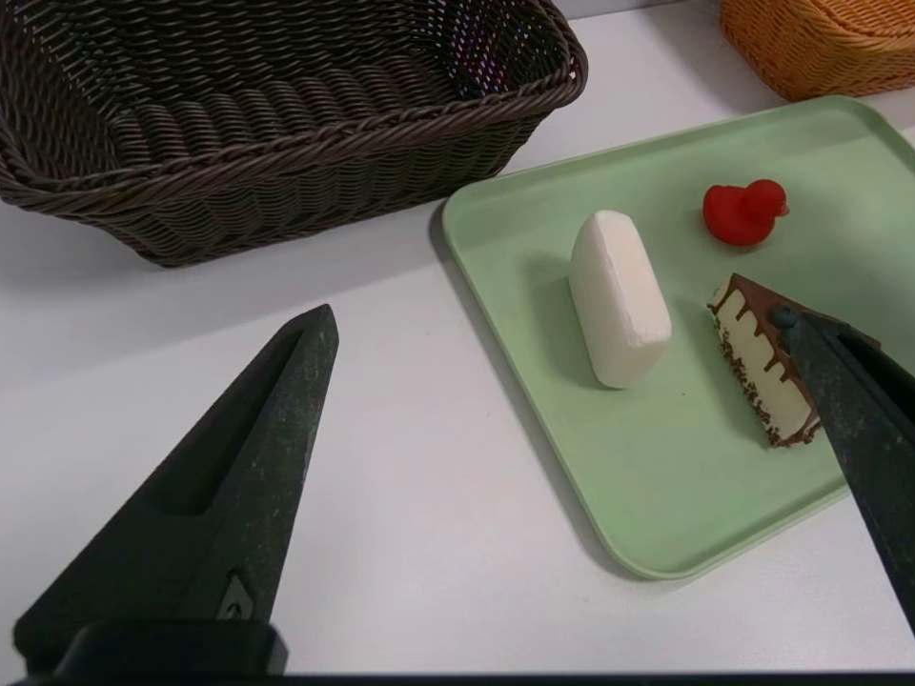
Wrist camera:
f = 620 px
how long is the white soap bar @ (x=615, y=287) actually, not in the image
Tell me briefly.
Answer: Tip to tip, the white soap bar @ (x=615, y=287) measures about 9.2 centimeters.
